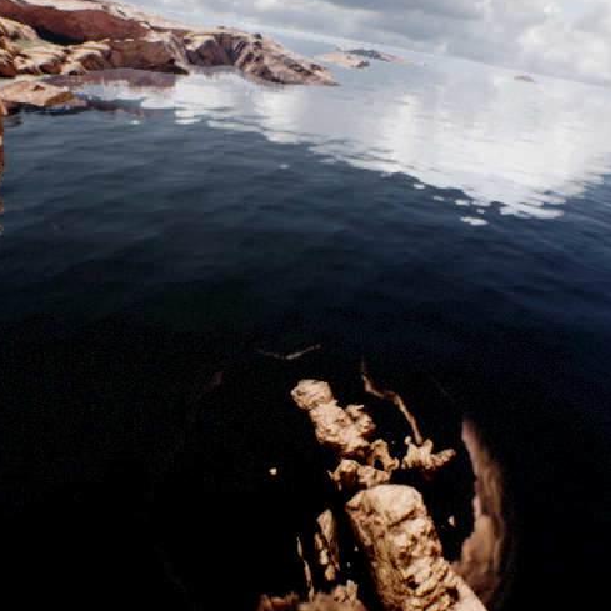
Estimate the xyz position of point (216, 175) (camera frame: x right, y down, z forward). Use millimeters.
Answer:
(-11793, -17312, 52441)

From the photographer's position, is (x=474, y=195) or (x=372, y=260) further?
(x=474, y=195)

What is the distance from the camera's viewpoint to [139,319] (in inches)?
1115

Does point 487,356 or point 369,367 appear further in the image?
point 487,356

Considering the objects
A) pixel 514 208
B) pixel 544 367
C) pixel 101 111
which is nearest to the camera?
pixel 544 367

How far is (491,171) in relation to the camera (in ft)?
240

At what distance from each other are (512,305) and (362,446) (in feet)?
76.2

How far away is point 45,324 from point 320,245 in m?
24.8

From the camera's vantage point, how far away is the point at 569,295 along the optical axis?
131 ft

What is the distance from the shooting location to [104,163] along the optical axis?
165 ft

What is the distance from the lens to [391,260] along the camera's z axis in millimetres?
40442

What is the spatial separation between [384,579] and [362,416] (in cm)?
816

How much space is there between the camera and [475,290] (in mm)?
38054

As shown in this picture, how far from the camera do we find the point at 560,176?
77312 mm

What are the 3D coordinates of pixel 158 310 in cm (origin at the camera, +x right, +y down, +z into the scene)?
(-1084, 32, 2935)

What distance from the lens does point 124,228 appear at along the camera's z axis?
38.1 m

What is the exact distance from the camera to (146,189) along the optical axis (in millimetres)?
45938

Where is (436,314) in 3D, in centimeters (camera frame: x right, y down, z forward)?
(1111, 69, 3401)

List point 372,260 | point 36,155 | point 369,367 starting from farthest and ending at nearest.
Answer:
point 36,155
point 372,260
point 369,367

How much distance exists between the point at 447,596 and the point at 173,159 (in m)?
55.8

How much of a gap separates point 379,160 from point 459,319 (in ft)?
144

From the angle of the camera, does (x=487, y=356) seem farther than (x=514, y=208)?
No

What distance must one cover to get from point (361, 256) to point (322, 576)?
2864 centimetres
